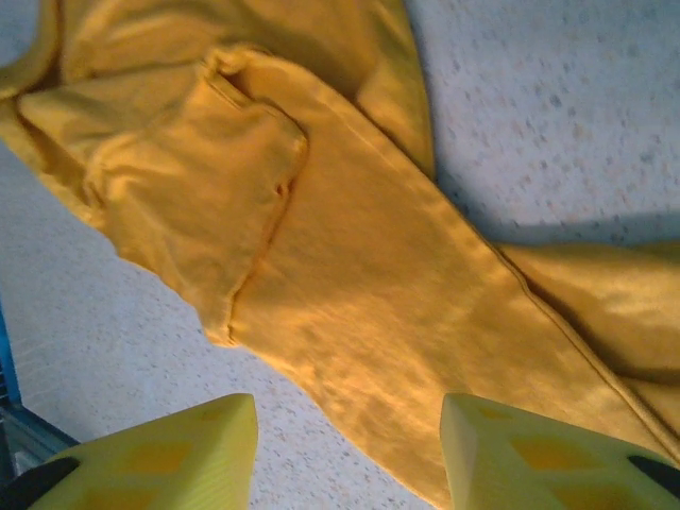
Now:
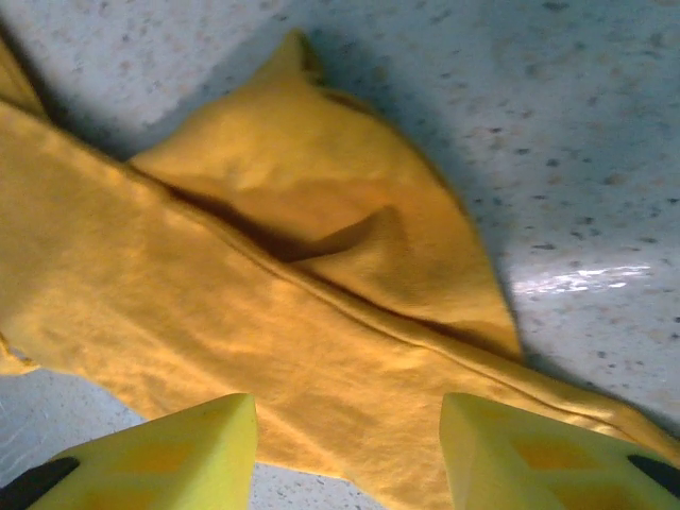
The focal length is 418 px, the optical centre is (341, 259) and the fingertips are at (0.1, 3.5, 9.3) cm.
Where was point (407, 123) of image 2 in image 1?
out of view
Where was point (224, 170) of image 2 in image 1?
[607, 295]
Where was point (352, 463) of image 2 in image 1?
out of view
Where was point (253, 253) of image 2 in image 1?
[593, 359]
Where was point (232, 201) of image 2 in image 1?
[588, 314]
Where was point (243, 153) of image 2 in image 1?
[640, 292]
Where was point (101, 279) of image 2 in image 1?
[417, 319]
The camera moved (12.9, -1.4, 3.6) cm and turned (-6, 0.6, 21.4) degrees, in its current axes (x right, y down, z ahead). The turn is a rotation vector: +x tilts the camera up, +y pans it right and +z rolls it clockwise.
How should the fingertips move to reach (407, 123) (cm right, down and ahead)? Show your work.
Same point in image 1: out of view, so can't triangulate
Depth ≈ 10.9 cm
Right of the camera = (x - centre x) · depth / focal length = (407 - 341) · 10.9 / 418 = 1.7 cm
Down from the camera = (y - centre y) · depth / focal length = (123 - 259) · 10.9 / 418 = -3.5 cm
Offset = (right, down, depth) - fingertips = (1.7, -3.5, 10.9) - (0.1, 3.5, 9.3) = (1.6, -7.0, 1.6) cm
Between the fingers? no
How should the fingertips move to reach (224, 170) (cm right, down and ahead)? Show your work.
Same point in image 1: (607, 295)
Lens distortion: small
Without the rotation = (607, 295) rotated by (6, -0.6, -21.4) degrees = (590, 153)
Shift in x = 590 - 224 = 366 px
Pixels from centre = 590 - 341 = 249 px
Depth = (focal length · move right - pixels from centre · move ahead) / shift = (418 · 12.9 - 249 · 3.6) / 366 = (5392.2 - 896.4) / 366 = 4495.8 / 366 = 12.3 cm
Right of the camera = (x - centre x) · depth / focal length = (224 - 341) · 12.3 / 418 = -3.4 cm
Down from the camera = (y - centre y) · depth / focal length = (170 - 259) · 12.3 / 418 = -2.6 cm
Offset = (right, down, depth) - fingertips = (-3.4, -2.6, 12.3) - (0.1, 3.5, 9.3) = (-3.5, -6.1, 3.0) cm
Between the fingers? no
